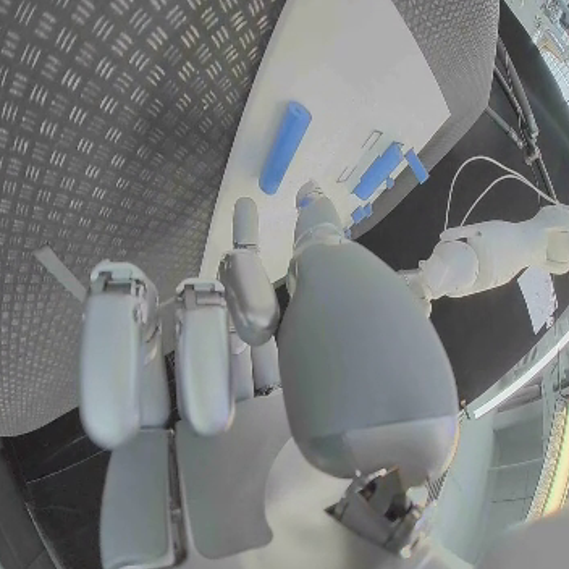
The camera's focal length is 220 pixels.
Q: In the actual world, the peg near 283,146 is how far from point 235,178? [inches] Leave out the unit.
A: 1.5
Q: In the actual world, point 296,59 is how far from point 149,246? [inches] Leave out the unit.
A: 5.1
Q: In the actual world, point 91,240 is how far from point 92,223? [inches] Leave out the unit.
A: 0.5
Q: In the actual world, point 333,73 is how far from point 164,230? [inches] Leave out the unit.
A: 5.2
